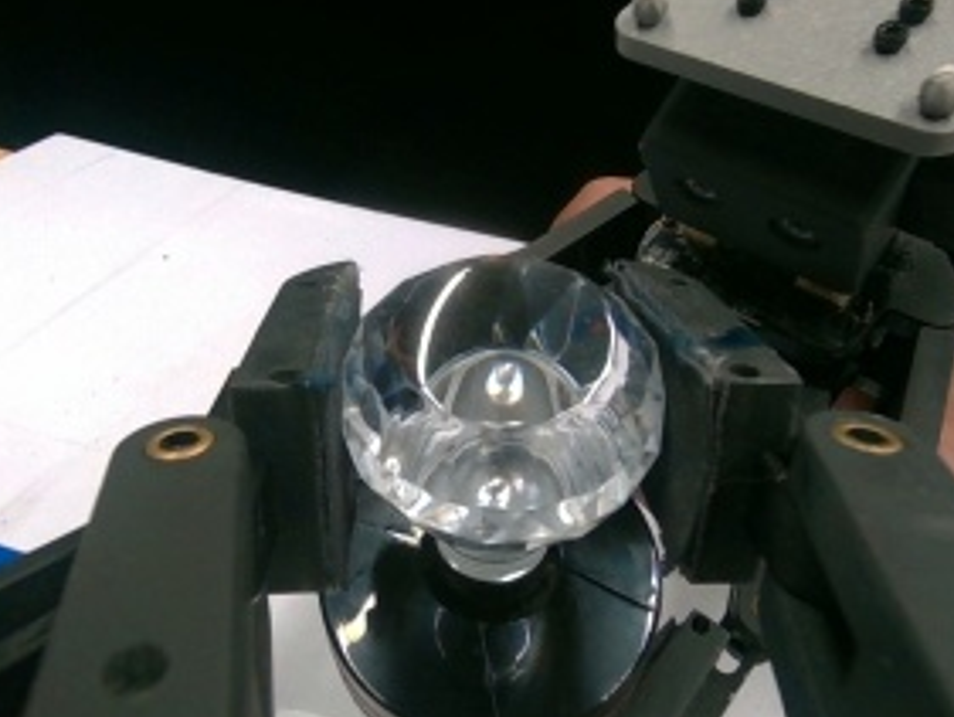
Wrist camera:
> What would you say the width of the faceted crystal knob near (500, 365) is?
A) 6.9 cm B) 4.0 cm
B
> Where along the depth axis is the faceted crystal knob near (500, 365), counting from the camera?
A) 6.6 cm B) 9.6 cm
B
